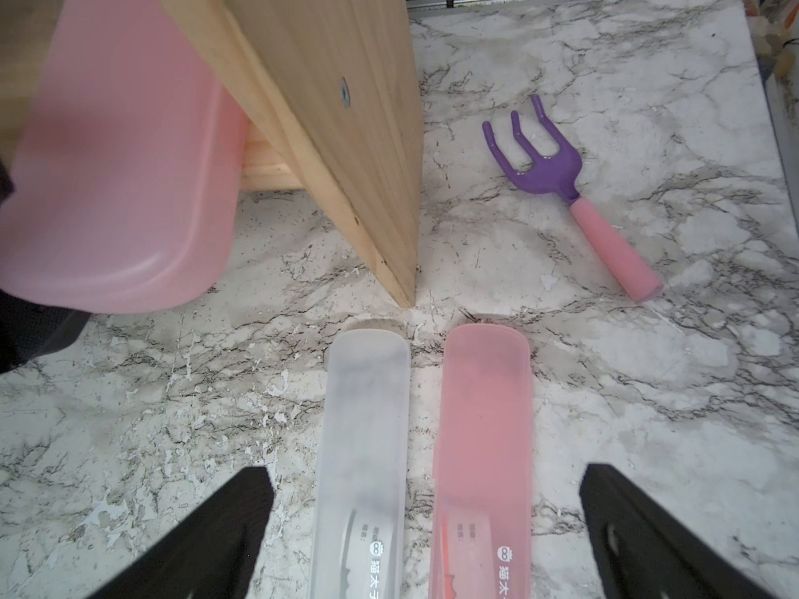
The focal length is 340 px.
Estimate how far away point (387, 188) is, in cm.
20.9
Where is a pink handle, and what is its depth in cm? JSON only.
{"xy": [635, 275], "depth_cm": 28.7}
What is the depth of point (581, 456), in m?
0.278
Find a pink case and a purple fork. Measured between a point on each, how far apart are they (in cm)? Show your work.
Pink case: pixel (482, 450), depth ≈ 26.9 cm
Purple fork: pixel (552, 175), depth ≈ 33.1 cm
Gap in the image plane ≈ 24.0 cm
Depth gap = 33.1 - 26.9 = 6.2 cm
Total distance = sqrt(gap in the image plane^2 + depth gap^2) = sqrt(24.0^2 + 6.2^2) = 24.8 cm
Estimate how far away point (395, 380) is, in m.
0.294
